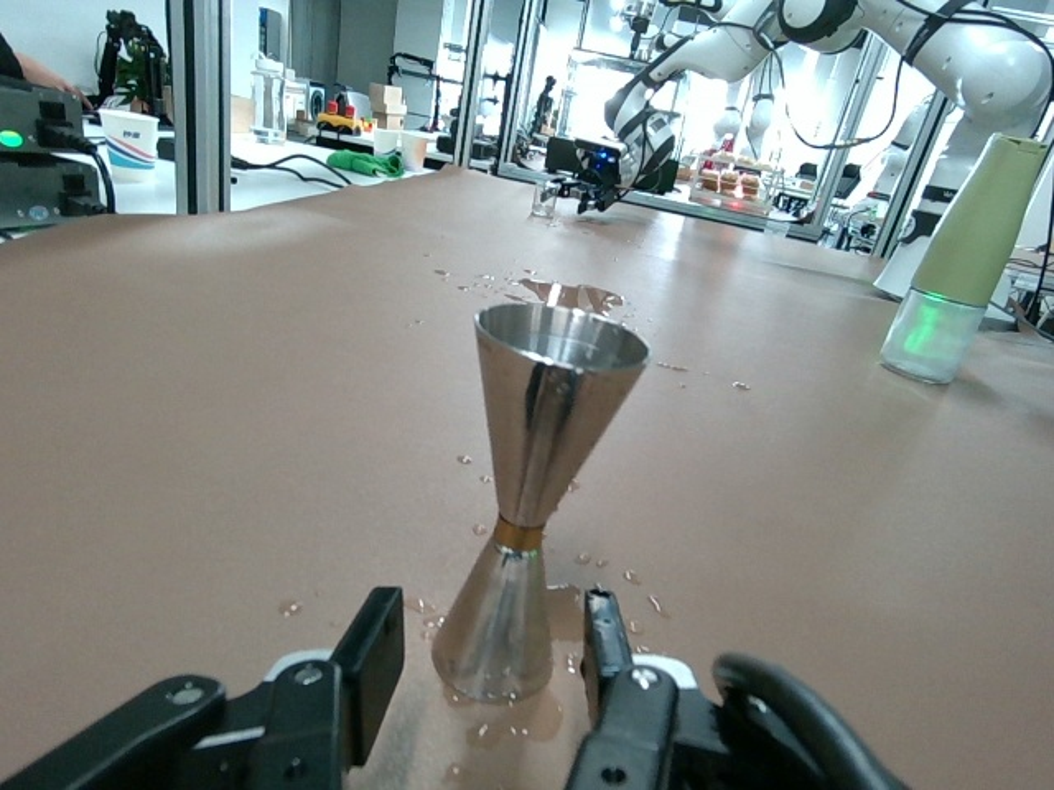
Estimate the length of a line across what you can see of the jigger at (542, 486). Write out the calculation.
True span ≈ 12.4 cm
Opposite edges: (514, 698), (566, 308)
Span in the image = √((566 − 514)² + (698 − 308)²) = 393 px
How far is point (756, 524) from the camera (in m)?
0.325
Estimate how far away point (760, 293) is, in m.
0.906
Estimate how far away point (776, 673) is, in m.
0.113
